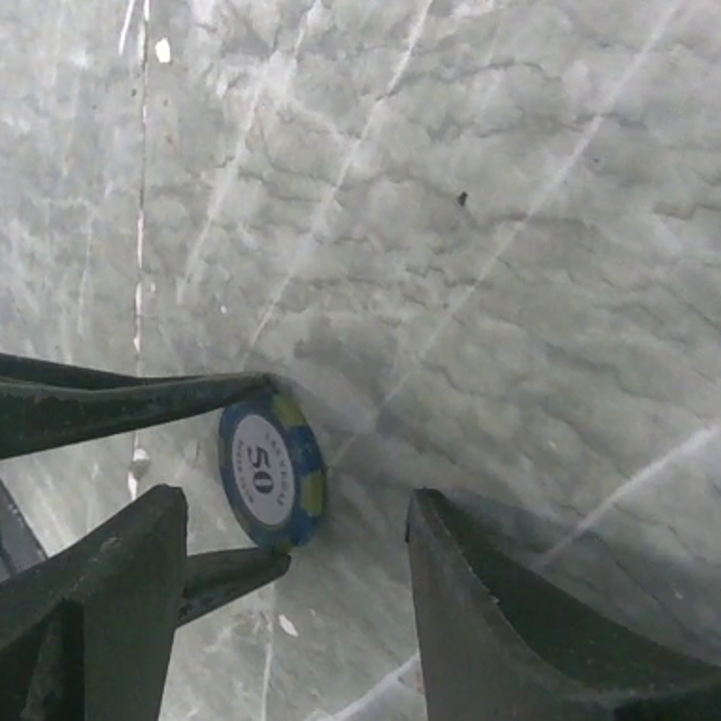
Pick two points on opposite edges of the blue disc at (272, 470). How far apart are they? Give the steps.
Physical size: about 3.5 cm
Edge pixels: (251, 401), (295, 546)
Size in the image = sqrt((295 - 251)^2 + (546 - 401)^2) = 152 px
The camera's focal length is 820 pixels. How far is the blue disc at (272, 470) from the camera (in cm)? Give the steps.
Depth = focal length * physical size / size in the image = 820 * 3.5 / 152 = 18.9 cm
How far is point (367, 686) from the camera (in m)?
0.187
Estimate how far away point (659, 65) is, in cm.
9.8
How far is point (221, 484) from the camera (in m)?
0.220
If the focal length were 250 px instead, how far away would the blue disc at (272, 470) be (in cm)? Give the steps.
Depth = focal length * physical size / size in the image = 250 * 3.5 / 152 = 5.8 cm
